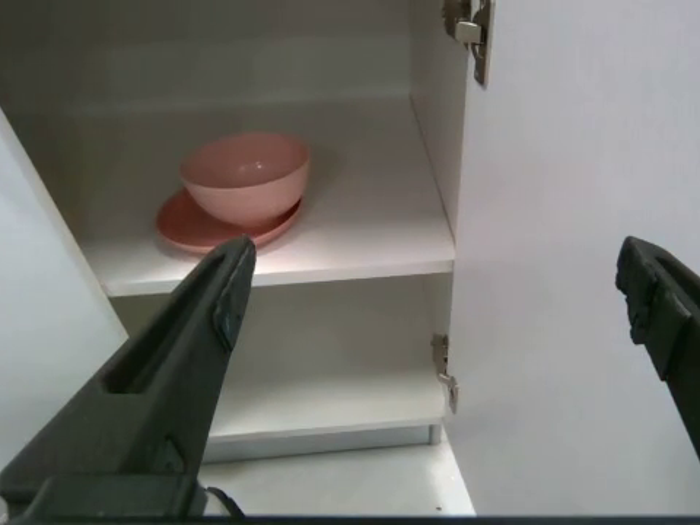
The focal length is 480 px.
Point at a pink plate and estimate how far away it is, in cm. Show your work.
Position in the image: (190, 228)
Edge pixels: (156, 219), (284, 230)
Size in the image = sqrt((284 - 156)**2 + (230 - 219)**2) = 128 px
Physical size ~ 14.6 cm
Distance from the camera = focal length * physical size / size in the image = 480 * 14.6 / 128 = 54.8 cm
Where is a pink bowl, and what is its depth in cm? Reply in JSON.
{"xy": [244, 174], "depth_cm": 57.9}
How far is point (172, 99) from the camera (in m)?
0.780
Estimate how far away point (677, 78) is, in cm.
17.6
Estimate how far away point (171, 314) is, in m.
0.091
